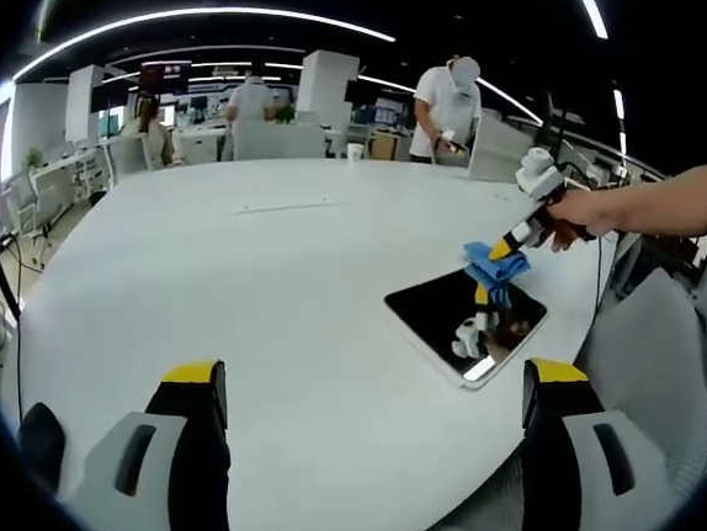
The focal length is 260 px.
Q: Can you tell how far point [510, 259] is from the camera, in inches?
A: Approx. 14.4 inches.
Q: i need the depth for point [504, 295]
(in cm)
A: Approx. 36.1 centimeters.
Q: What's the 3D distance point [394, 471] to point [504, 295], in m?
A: Approx. 0.313 meters.
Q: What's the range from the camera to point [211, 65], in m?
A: Approx. 3.481 meters.
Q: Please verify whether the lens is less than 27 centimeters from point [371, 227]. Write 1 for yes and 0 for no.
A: 0
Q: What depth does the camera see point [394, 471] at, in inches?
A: Approx. 6.1 inches.
